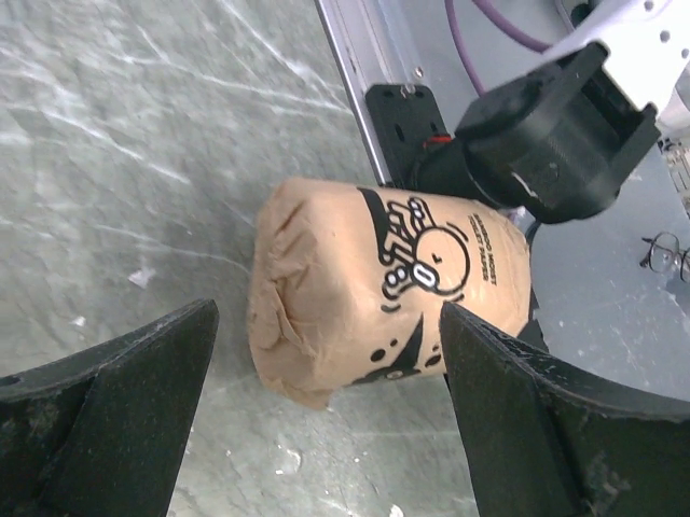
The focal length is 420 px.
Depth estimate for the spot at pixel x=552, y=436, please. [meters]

About 0.07 m.

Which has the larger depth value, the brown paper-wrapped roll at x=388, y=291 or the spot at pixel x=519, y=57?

The spot at pixel x=519, y=57.

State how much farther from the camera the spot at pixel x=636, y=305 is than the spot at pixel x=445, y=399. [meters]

About 0.15 m.

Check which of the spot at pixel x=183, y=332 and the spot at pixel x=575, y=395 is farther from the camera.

The spot at pixel x=183, y=332.

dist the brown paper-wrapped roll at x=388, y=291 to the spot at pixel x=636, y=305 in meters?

About 0.40 m.

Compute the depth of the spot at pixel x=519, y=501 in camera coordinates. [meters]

About 0.08 m.

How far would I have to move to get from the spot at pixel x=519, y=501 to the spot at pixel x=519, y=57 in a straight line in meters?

About 0.50 m.

